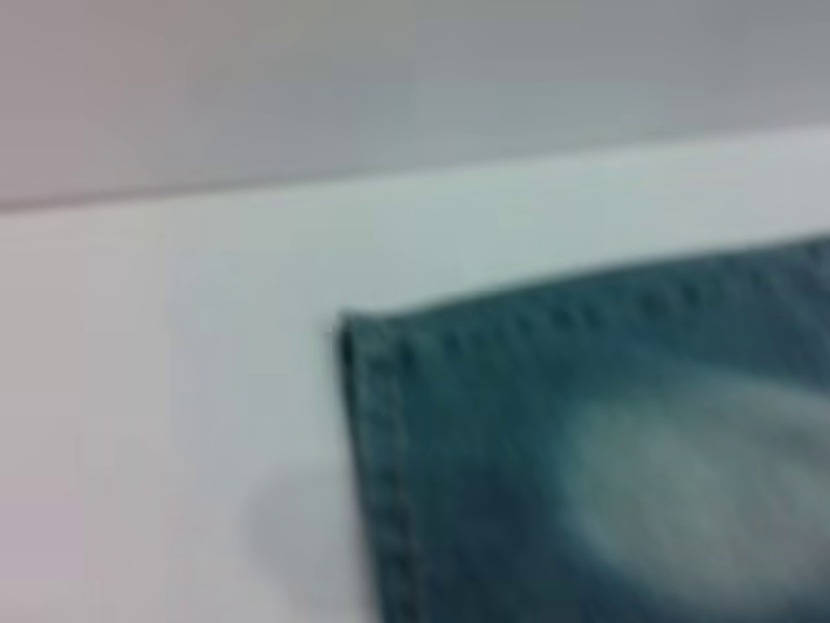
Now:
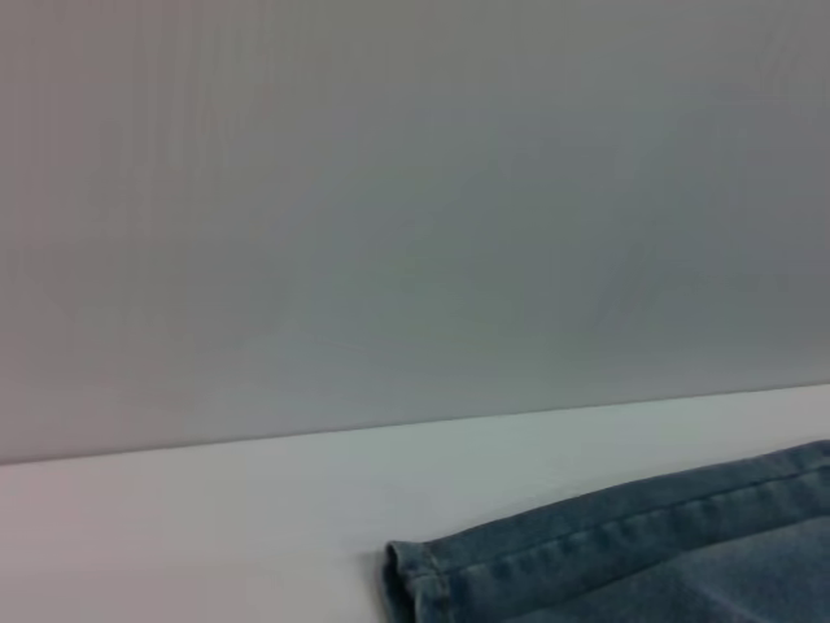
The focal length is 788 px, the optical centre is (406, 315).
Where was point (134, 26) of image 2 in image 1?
out of view
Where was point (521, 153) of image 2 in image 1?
out of view
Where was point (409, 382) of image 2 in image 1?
[521, 109]
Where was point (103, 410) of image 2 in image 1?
[269, 140]
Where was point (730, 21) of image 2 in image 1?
out of view
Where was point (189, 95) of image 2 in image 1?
out of view
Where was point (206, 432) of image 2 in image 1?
[351, 160]
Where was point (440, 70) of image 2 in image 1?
out of view
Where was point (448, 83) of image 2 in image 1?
out of view
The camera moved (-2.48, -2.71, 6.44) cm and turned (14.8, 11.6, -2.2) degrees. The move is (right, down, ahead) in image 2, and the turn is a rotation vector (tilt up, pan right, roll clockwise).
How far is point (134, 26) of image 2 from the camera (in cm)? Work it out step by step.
In image 1: out of view, so can't triangulate
Estimated depth ≈ 21.8 cm
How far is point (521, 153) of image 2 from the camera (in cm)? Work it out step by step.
In image 1: out of view, so can't triangulate
Estimated depth ≈ 29.2 cm
